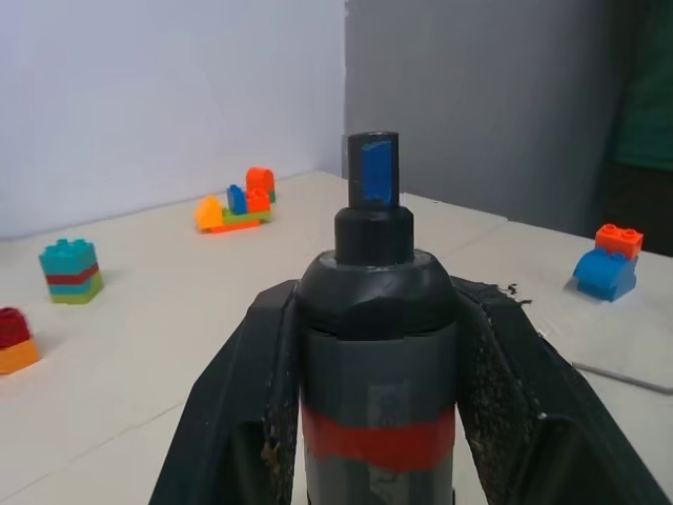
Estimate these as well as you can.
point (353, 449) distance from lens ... 8.0cm
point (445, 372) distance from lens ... 7.9cm
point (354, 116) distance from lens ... 83.3cm
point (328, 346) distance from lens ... 7.7cm
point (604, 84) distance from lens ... 85.9cm
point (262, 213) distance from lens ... 53.4cm
